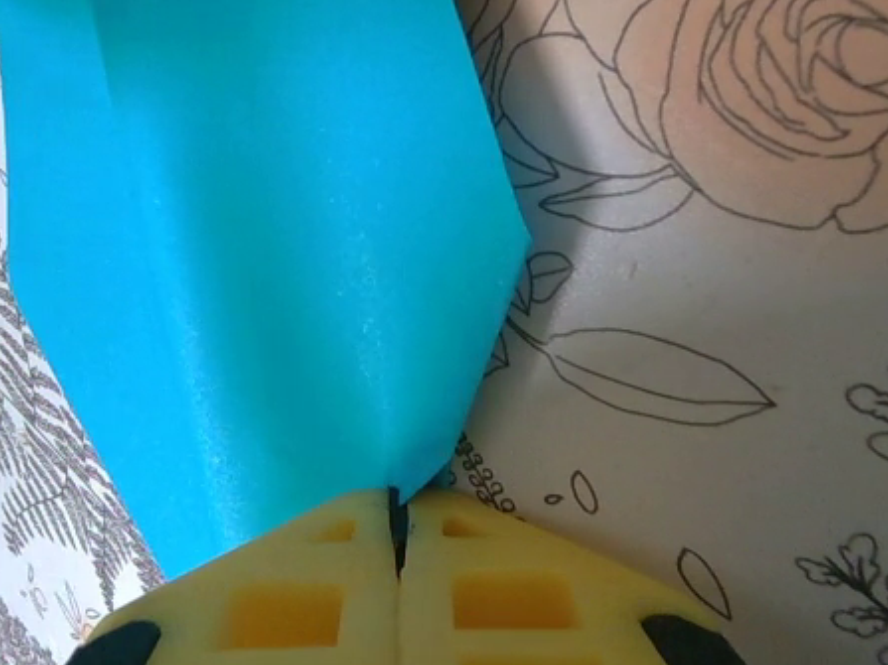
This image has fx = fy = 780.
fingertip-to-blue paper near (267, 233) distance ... 3.9 cm
